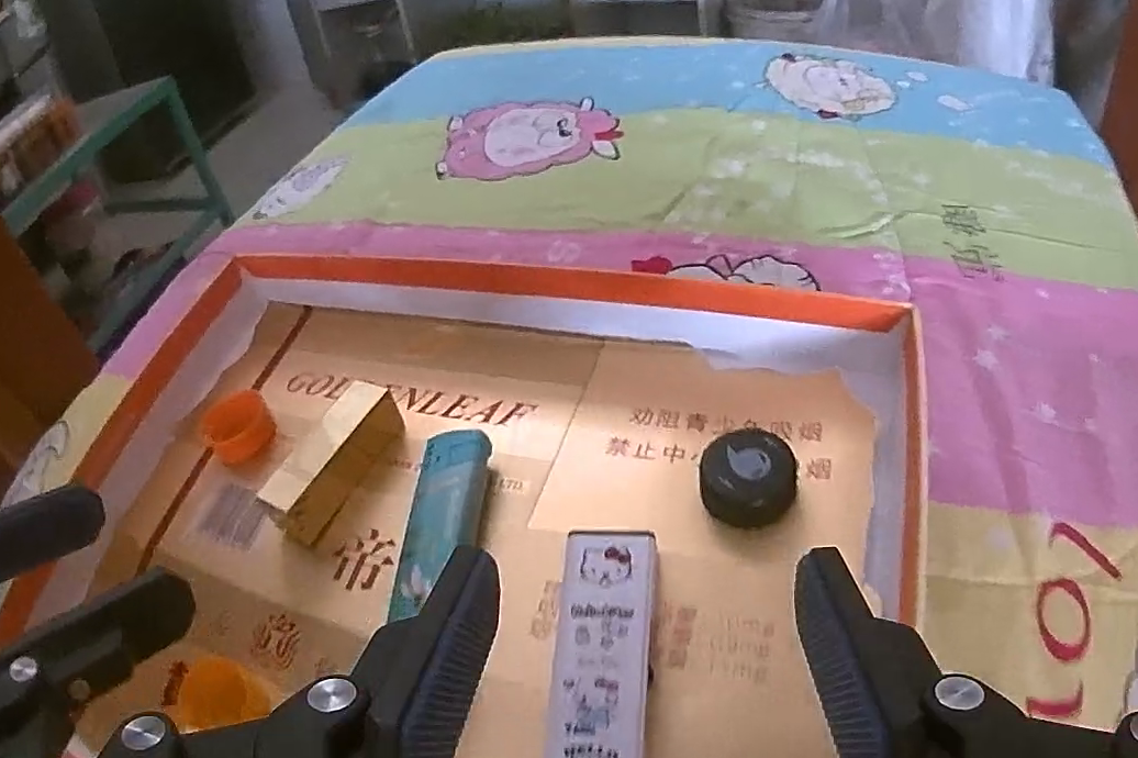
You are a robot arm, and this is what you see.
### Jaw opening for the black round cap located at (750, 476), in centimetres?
2.9 centimetres

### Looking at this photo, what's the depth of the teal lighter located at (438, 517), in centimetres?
19.3 centimetres

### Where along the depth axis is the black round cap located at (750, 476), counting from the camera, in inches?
7.7 inches

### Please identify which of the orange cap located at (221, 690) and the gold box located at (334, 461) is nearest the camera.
the orange cap

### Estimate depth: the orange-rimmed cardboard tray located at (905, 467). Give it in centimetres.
18.8 centimetres

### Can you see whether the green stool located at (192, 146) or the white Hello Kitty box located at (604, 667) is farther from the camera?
the green stool

